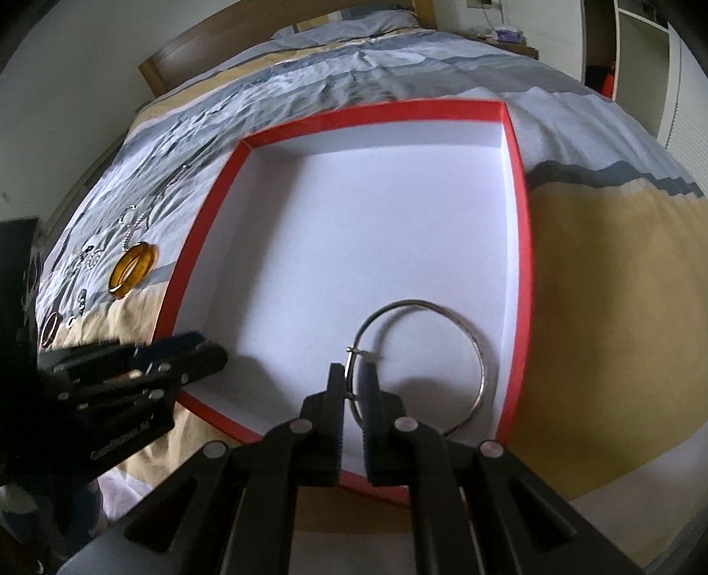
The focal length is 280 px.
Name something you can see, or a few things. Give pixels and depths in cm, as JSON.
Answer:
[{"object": "red-rimmed box", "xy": [522, 247], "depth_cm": 10.1}, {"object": "striped bedspread", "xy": [402, 78], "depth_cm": 33.7}]

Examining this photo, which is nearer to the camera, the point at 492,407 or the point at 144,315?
the point at 492,407

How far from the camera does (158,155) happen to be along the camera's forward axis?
51.0cm

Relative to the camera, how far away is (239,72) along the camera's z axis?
93.5 centimetres

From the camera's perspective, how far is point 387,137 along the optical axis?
185 millimetres

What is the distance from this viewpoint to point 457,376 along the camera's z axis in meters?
0.115

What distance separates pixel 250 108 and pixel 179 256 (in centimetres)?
46.4

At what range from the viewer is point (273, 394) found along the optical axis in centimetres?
13.9

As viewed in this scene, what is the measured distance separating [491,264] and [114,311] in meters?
0.340

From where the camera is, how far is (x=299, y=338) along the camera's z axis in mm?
149

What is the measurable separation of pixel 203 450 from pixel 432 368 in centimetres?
9.9

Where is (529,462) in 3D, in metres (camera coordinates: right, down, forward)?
(0.074, 0.073, 0.083)

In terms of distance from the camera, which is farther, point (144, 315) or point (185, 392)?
point (144, 315)

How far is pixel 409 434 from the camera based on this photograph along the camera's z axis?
71 mm

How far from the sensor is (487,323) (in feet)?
0.393

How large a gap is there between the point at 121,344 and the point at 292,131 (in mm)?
199

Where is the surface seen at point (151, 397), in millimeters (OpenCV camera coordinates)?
(-87, 47, 90)
